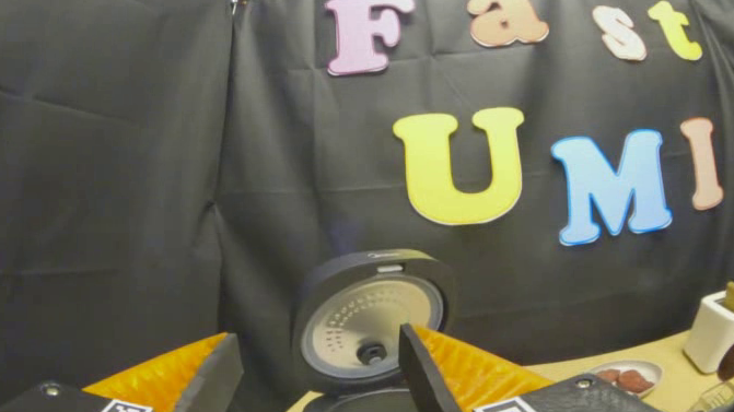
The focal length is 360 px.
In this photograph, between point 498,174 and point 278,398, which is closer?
point 498,174

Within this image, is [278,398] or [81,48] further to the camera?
[278,398]

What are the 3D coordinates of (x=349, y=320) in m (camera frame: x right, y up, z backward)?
(-0.021, -0.186, -0.471)

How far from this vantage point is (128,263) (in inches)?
27.70

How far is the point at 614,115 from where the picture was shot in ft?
2.63

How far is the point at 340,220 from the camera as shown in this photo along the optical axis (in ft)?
3.13

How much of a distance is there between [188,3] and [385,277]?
4.040ft

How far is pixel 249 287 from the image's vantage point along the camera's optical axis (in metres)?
0.99

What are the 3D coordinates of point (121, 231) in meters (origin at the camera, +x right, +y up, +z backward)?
(-0.585, -0.091, -0.696)

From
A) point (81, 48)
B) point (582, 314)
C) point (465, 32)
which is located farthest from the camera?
point (465, 32)

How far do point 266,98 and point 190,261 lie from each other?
63.2cm

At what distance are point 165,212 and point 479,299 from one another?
0.88 metres

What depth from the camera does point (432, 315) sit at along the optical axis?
51.0cm

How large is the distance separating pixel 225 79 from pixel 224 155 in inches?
13.83

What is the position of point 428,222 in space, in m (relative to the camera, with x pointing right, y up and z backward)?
(0.161, -0.051, -0.905)

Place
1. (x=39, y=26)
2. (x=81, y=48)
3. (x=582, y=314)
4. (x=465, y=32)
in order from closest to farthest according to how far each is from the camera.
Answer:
(x=39, y=26), (x=81, y=48), (x=582, y=314), (x=465, y=32)

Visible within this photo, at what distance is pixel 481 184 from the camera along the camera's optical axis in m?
0.89

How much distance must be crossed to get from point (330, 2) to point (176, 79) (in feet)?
2.10

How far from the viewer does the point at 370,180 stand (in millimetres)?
948

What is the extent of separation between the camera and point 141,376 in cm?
10.2

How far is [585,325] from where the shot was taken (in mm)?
790

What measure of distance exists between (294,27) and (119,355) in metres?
1.29

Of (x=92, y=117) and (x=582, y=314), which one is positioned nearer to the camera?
(x=92, y=117)
